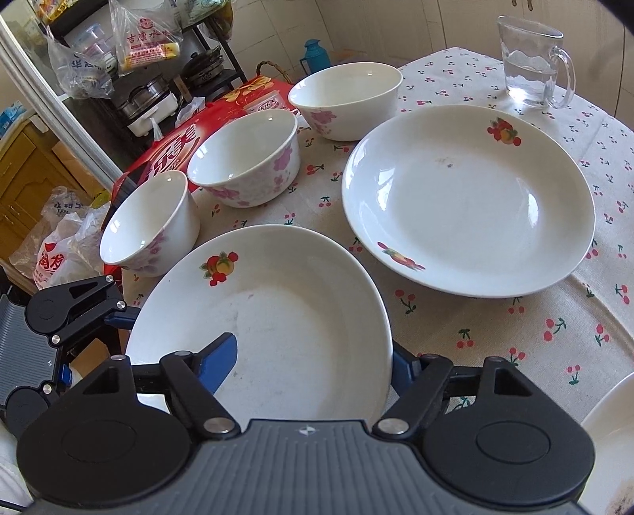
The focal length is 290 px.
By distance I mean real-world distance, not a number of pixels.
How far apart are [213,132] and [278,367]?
1.503ft

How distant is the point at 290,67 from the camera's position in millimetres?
1419

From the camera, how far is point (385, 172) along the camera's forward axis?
0.213 m

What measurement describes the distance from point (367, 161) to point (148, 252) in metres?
0.183

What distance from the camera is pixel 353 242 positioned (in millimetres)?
208

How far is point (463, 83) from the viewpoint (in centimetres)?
27.2

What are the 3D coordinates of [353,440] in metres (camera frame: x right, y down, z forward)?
(0.009, 0.034, 0.052)

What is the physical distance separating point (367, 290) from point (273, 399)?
0.243 feet

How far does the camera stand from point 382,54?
3.932 ft

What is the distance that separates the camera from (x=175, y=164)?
450 mm

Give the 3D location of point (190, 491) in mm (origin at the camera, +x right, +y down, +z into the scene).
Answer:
(-20, 37, 37)

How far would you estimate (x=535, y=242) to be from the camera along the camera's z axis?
15.5 centimetres

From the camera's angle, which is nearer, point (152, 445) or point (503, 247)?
point (152, 445)

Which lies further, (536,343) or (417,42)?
(417,42)

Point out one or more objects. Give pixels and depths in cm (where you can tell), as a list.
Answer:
- bench (495, 329): 14.2 cm
- glass mug (533, 63)
- bowls (244, 159): 28.1 cm

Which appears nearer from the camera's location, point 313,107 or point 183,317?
point 183,317

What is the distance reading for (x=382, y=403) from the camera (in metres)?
0.103

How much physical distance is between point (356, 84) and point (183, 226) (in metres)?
0.225
